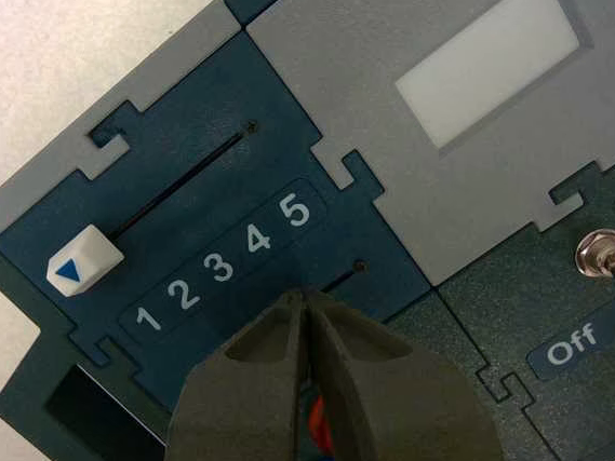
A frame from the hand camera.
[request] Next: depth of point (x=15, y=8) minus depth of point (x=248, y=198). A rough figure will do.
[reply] About 51 mm.
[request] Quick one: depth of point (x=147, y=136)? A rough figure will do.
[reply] About 131 mm.
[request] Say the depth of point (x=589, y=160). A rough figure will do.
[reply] About 148 mm.
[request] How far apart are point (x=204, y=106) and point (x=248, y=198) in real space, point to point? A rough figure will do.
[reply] About 29 mm.
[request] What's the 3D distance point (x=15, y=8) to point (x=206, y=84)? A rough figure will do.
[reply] About 128 mm.
